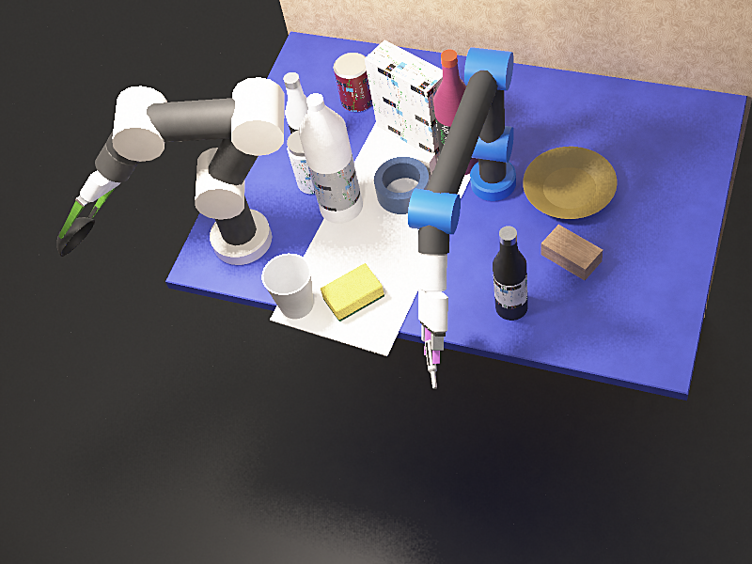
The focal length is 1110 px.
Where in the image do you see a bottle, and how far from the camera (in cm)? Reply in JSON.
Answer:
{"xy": [509, 277], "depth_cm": 193.6}

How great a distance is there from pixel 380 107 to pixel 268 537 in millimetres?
1157

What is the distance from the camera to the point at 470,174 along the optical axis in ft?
7.26

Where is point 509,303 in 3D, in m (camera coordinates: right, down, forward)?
(0.239, 0.038, 2.002)

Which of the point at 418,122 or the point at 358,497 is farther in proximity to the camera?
the point at 358,497

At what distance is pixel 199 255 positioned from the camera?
2.23 m

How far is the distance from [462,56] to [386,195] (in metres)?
0.44

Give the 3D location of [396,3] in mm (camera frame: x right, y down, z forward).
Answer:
(43, -596, 2383)

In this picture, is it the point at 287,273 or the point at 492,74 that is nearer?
the point at 492,74

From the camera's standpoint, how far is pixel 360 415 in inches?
116.43

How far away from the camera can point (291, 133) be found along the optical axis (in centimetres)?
219.6

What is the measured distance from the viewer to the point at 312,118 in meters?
2.01

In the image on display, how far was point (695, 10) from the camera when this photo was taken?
2.15 metres

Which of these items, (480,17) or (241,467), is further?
(241,467)

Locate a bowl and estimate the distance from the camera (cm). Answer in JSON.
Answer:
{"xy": [74, 235], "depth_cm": 221.7}

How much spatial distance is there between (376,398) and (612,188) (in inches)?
41.66

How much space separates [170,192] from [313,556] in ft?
4.25

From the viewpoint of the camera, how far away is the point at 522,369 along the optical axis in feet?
9.75

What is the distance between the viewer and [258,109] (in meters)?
1.88
